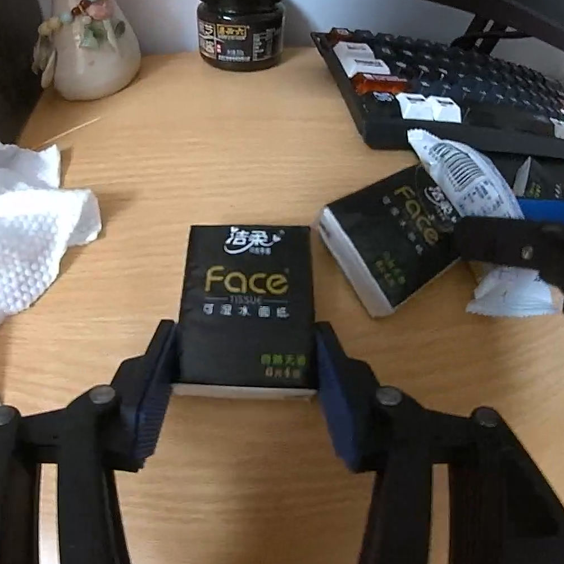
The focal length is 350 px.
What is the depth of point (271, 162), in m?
0.182
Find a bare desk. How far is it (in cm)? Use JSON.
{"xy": [218, 149], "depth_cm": 18.8}
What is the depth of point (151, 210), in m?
0.163
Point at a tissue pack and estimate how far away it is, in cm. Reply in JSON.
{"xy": [246, 290], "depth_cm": 11.8}
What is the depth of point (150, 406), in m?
0.080
